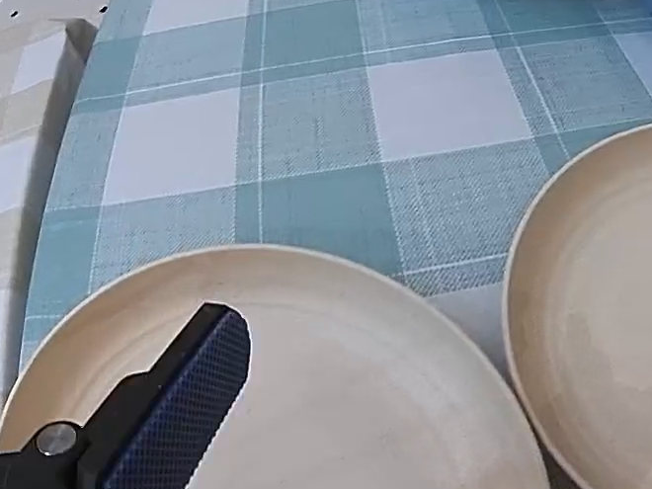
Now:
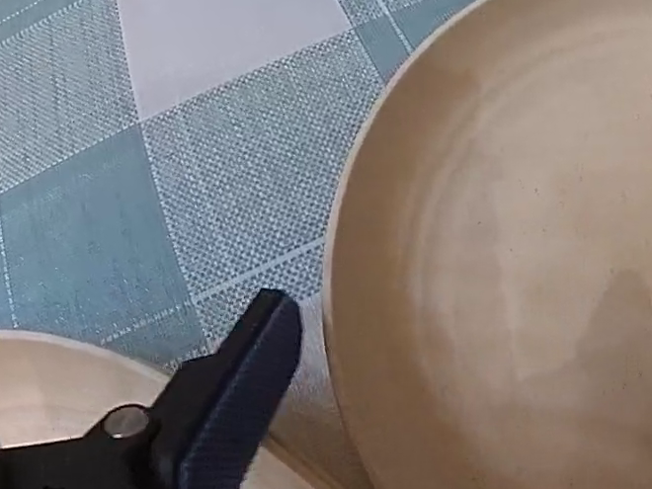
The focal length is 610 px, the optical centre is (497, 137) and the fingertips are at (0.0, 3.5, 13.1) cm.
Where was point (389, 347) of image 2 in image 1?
[533, 318]
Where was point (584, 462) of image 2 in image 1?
[639, 414]
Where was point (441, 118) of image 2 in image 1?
[585, 198]
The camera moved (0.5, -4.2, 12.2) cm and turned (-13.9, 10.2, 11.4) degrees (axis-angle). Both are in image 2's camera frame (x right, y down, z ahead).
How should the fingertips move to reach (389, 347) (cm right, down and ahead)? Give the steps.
In image 1: (533, 318)
Lens distortion: small
Corrected for the turn = (533, 318) rotated by (13.9, -10.2, -11.4) degrees = (444, 166)
Disparity in y = 166 - 347 = -181 px
Pixels from centre = 166 - 137 = 29 px
Depth = (focal length * move down - pixels from centre * move ahead) / disparity = (610 * (-4.2) - 29 * 12.2) / (-181) = (-2562 - 353.8) / (-181) = -2915.8 / (-181) = 16.1 cm
Right of the camera ~ -3.0 cm
Down from the camera ~ 5.9 cm
From the fingertips = (right, down, depth) - fingertips = (-3.0, 5.9, 16.1) - (0.0, 3.5, 13.1) = (-3.0, 2.4, 3.0) cm
Between the fingers? no
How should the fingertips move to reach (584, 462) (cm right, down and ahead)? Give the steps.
In image 1: (639, 414)
Lens distortion: noticeable, but triangulation still works here
Corrected for the turn = (639, 414) rotated by (13.9, -10.2, -11.4) degrees = (555, 226)
Disparity in y = 226 - 462 = -236 px
Pixels from centre = 226 - 137 = 89 px
Depth = (focal length * move down - pixels from centre * move ahead) / disparity = (610 * (-4.2) - 89 * 12.2) / (-236) = (-2562 - 1085.8) / (-236) = -3647.8 / (-236) = 15.5 cm
Right of the camera ~ 2.5 cm
Down from the camera ~ 9.3 cm
From the fingertips = (right, down, depth) - fingertips = (2.5, 9.3, 15.5) - (0.0, 3.5, 13.1) = (2.5, 5.8, 2.4) cm
Between the fingers? no
